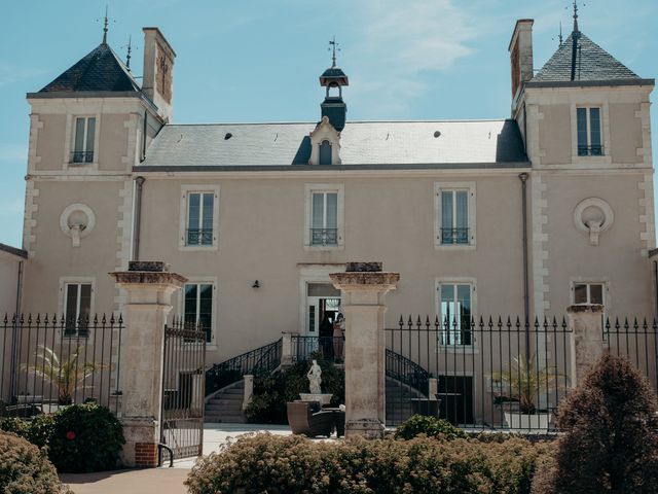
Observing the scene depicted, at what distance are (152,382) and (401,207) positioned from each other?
40.4 feet

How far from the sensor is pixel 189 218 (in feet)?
77.0

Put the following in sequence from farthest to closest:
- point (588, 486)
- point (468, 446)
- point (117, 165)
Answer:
point (117, 165) → point (468, 446) → point (588, 486)

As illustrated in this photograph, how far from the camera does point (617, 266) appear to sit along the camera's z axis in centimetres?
2197

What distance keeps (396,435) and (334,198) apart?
1342cm

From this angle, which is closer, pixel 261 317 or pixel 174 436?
pixel 174 436

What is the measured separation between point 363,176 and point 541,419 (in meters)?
10.0

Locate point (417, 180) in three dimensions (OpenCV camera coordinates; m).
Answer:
(2.46, -1.83, 23.06)

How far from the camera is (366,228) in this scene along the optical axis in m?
23.0

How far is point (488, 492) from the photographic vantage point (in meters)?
8.34

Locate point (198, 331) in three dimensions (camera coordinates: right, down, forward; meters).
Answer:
(-2.06, 1.34, 13.23)

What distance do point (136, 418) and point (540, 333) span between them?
1293 centimetres

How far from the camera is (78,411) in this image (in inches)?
460

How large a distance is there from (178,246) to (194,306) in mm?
1731

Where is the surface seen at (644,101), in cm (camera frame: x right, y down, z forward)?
(850, -393, 2253)

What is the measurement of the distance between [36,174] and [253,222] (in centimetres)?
634

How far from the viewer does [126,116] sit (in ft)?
78.4

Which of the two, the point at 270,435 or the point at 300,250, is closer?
the point at 270,435

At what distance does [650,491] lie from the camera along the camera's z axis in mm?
7082

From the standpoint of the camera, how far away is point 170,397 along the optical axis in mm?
13516

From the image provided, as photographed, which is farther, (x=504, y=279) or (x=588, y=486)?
(x=504, y=279)

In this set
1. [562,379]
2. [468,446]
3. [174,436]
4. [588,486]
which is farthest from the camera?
[562,379]

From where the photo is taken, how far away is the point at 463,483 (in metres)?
8.51
